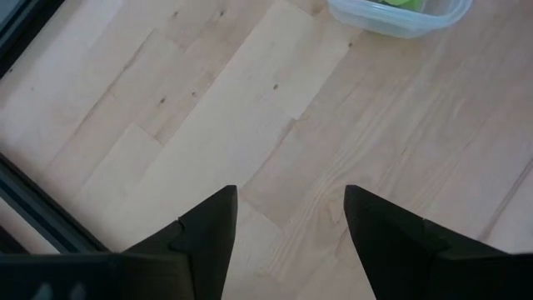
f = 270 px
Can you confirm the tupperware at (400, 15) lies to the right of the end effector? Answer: Yes
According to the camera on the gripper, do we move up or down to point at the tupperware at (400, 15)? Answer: Up
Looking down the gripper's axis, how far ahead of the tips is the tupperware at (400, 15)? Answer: 5.6 inches
